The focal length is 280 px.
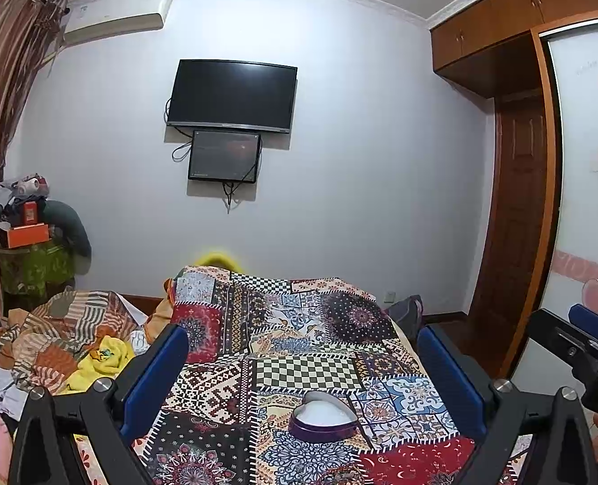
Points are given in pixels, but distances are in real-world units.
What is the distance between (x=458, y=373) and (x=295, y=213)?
1.628 meters

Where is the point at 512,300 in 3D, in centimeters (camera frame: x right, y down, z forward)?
(159.0, 42.2, 155.6)

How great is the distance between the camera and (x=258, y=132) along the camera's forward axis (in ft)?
4.951

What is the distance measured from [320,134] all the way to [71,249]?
1.752m

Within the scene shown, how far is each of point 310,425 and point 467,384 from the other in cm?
32.6

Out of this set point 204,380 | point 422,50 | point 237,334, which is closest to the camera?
point 204,380

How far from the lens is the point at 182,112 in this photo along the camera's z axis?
135.5 cm

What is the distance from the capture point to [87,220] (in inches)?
54.95

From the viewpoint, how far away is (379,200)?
1775 millimetres

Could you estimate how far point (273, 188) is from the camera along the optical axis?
162.8 cm

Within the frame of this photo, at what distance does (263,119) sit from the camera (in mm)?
1461

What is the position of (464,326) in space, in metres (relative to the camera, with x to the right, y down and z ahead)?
(1.437, 0.727, 1.996)

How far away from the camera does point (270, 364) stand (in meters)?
0.498

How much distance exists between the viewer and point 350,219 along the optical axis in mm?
1764

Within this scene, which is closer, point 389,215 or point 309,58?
point 309,58

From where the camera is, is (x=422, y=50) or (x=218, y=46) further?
(x=422, y=50)

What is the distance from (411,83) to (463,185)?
89.6 cm

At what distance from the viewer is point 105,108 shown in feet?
4.237

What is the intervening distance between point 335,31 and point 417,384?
203.2 cm

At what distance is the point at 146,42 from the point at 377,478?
2227mm

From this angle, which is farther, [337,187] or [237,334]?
[337,187]

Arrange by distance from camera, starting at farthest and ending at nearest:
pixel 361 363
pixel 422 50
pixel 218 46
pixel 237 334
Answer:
pixel 422 50
pixel 218 46
pixel 237 334
pixel 361 363

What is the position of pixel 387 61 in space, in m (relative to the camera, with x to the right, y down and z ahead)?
(0.628, -1.308, 1.589)
